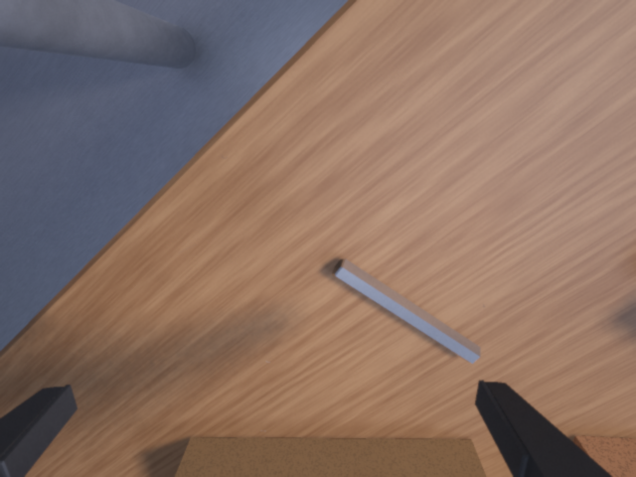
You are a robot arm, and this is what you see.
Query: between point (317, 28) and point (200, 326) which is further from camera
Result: point (317, 28)
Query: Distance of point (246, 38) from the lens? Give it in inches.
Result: 33.5
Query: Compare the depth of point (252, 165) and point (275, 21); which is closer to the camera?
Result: point (252, 165)
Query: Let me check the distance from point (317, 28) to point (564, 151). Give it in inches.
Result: 33.6
